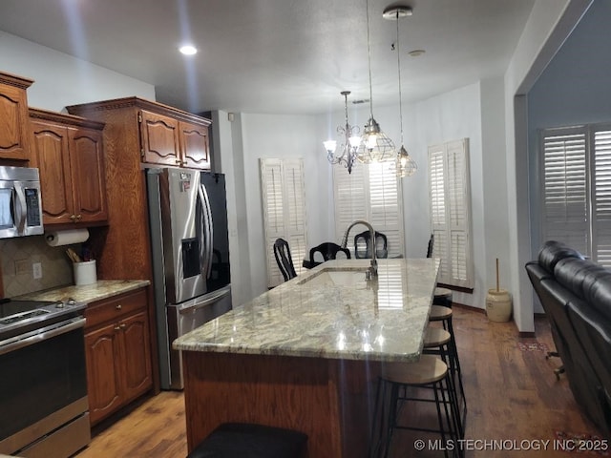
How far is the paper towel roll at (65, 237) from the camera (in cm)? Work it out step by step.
Opposite edges: (45, 240), (89, 234)
True size ≈ 31.6 cm
Size in the image = √((89 - 45)² + (240 - 234)²) = 44 px
Focal length ≈ 450 px
Depth = focal length · true size / size in the image = 450 · 31.6 / 44 = 323.2 cm
